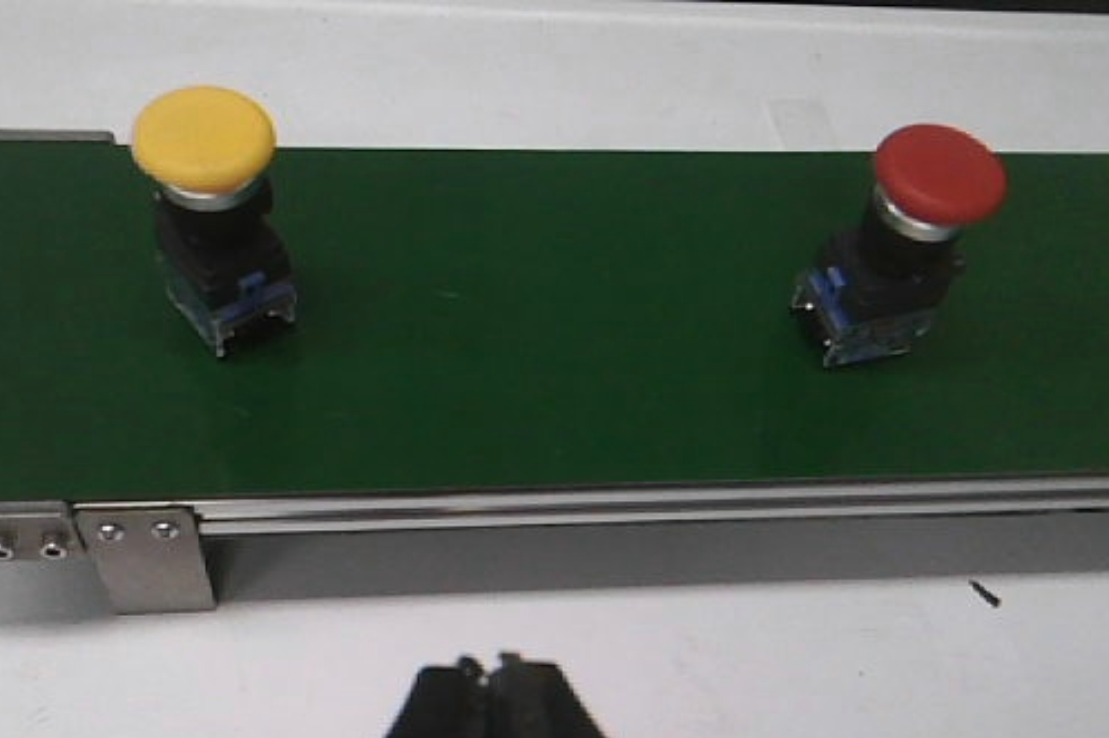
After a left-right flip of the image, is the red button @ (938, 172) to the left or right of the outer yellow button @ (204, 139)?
Left
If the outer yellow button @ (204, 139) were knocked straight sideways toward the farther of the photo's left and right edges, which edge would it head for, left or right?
Right
